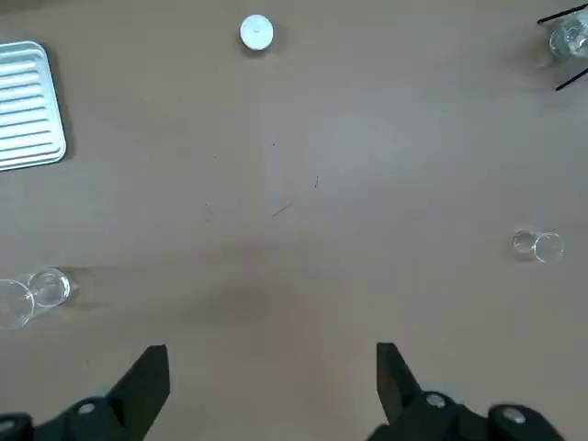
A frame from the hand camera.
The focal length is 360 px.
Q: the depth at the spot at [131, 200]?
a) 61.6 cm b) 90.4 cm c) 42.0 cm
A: a
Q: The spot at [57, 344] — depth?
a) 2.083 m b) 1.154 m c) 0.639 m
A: c
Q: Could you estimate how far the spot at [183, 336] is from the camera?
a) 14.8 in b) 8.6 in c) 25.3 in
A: c
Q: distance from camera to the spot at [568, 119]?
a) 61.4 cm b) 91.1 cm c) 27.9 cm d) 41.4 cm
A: a
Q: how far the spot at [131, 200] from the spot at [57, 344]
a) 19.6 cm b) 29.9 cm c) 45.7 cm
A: b
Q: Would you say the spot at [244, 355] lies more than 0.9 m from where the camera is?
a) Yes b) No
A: b
